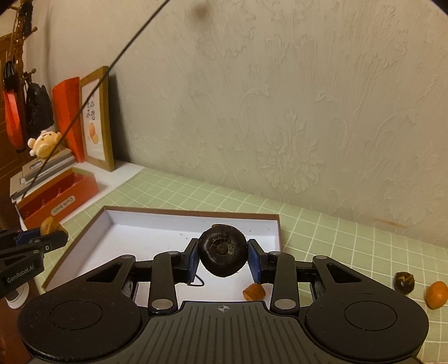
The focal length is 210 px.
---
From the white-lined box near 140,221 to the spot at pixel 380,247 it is 0.439 metres.
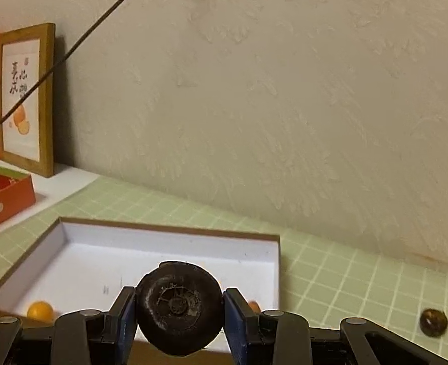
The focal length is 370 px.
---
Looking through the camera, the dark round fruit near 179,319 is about 0.125 metres away.
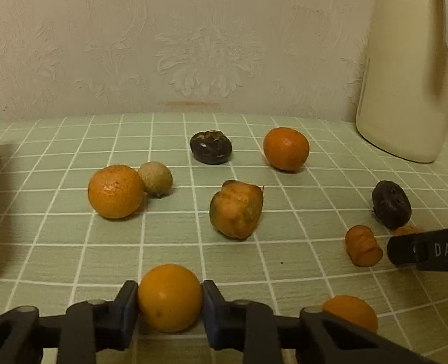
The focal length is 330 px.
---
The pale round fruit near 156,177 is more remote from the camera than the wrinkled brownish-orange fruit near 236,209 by 0.037 metres.
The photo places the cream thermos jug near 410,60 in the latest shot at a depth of 0.316 metres.
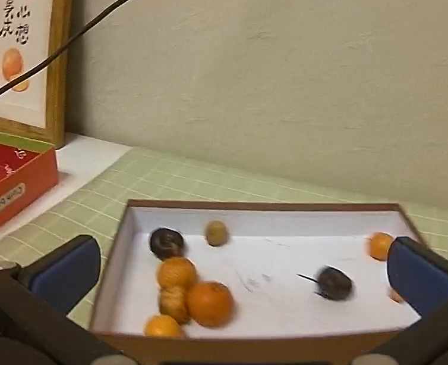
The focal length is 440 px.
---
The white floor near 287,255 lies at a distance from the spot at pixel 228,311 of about 0.131 metres.
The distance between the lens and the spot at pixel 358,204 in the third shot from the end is 0.559 metres.
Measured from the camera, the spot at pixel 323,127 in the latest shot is 0.643 metres away.
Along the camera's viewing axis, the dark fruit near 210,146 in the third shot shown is 0.295 metres out.
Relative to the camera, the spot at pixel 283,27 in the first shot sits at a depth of 0.261 metres.
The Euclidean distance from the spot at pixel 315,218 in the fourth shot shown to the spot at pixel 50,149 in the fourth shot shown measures 0.374 metres.
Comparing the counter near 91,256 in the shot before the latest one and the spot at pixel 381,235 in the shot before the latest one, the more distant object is the spot at pixel 381,235 in the shot before the latest one.
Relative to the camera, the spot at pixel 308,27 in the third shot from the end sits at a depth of 0.504 metres.
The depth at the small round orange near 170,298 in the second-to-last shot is 0.130 metres.
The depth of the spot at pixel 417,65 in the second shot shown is 0.446 metres.
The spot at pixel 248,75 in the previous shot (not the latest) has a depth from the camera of 0.430 metres.
